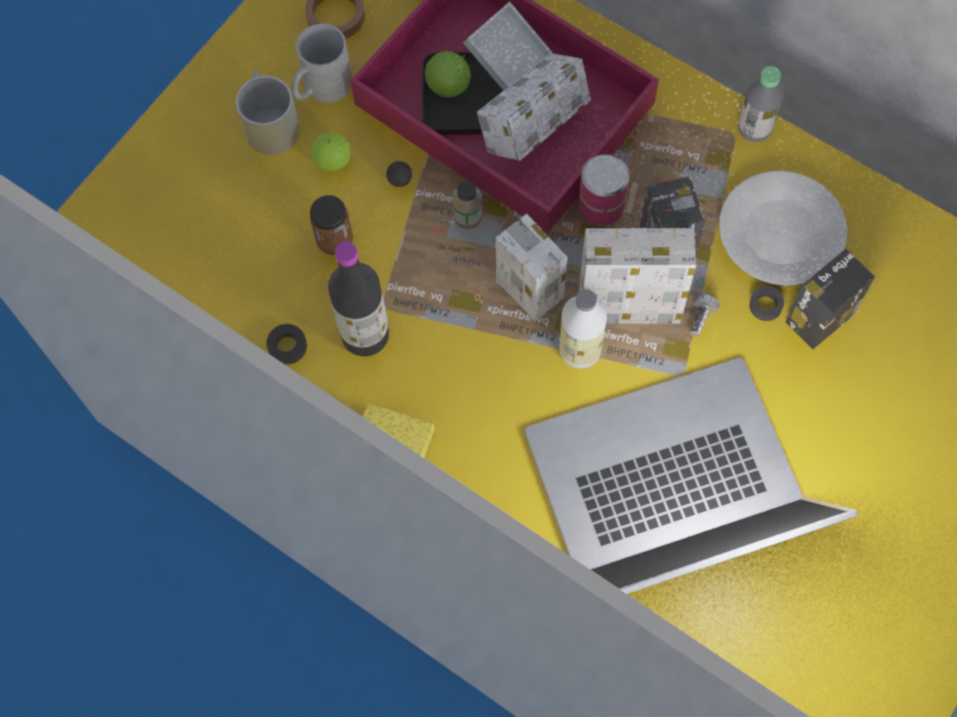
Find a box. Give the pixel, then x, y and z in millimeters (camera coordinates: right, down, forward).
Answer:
(530, 267), at (76, -134, 2205)

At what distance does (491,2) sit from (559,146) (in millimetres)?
299

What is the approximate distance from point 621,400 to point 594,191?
12.80 inches

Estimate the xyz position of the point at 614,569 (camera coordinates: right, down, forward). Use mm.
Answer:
(192, 299, 2114)

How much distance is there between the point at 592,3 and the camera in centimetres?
288.8

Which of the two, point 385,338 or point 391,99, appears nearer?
point 385,338

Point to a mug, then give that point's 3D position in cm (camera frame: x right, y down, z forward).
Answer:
[322,77], at (-25.2, -45.6, 242.1)

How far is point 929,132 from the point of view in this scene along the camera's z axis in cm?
257.2

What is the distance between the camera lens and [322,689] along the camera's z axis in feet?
9.286

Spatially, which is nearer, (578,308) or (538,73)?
(578,308)

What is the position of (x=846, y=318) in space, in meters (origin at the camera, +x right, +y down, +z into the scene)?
(0.568, -0.061, 2.311)

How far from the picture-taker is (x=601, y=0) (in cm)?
286.0

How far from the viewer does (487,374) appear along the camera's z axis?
231.3cm

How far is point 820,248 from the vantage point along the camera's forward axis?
237.3cm

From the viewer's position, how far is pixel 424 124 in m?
2.390

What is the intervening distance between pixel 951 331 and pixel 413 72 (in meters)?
0.971

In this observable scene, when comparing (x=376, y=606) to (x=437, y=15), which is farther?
(x=376, y=606)

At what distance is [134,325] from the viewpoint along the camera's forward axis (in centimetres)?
193.6

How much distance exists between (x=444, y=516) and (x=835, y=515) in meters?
0.589
